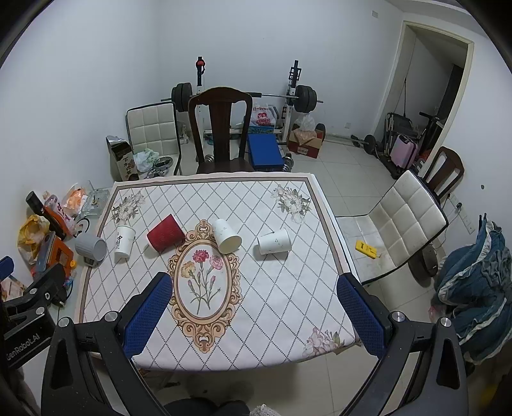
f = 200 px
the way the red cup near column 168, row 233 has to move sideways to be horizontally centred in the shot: right.
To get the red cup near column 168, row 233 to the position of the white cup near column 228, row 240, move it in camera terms 7.0 in right, 0.7 in down and 0.2 in forward.
